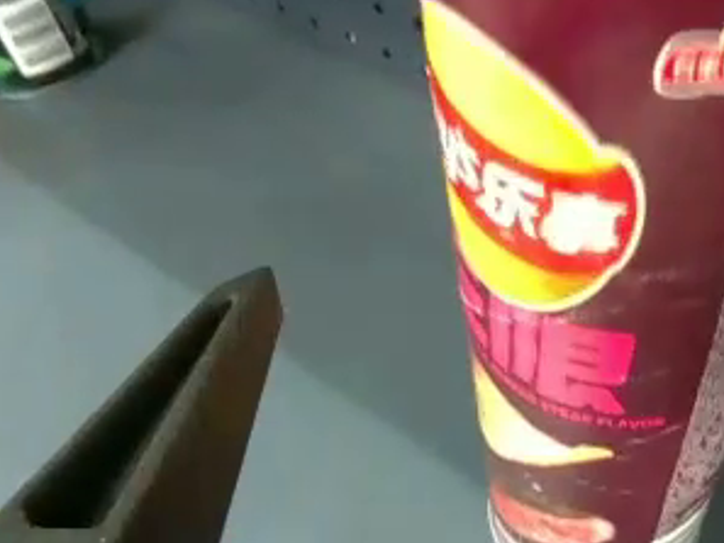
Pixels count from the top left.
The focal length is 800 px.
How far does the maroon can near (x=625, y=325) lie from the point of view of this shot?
11.8 centimetres
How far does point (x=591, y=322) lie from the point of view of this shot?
12.0 centimetres
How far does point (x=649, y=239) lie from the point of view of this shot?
10.3 centimetres
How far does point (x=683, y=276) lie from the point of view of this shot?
10.8 centimetres
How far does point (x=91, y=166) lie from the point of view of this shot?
39.0 centimetres
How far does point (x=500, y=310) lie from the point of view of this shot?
13.3 centimetres
